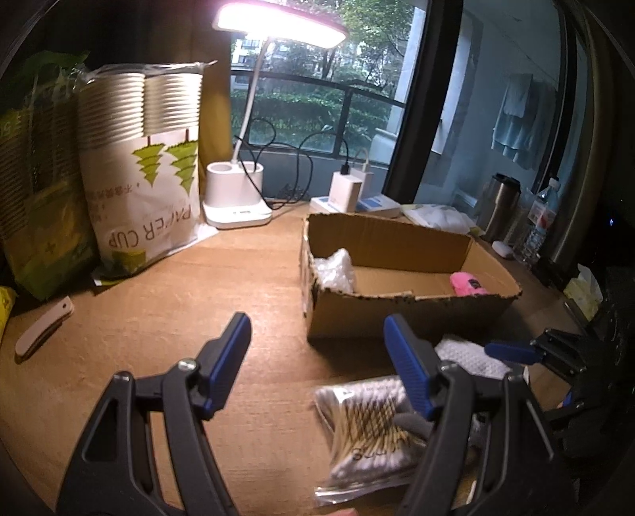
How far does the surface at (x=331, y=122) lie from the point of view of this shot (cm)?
The camera is 51.0 cm from the surface at (x=331, y=122).
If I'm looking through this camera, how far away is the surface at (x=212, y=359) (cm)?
Maybe 7.7 cm.
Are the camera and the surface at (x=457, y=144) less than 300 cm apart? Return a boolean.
True
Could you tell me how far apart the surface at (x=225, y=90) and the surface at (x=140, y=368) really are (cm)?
Straight line: 37.0 cm.
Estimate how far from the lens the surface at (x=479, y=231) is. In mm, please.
Estimated at 474 mm.
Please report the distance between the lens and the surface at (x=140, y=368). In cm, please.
It's 14.1 cm away.
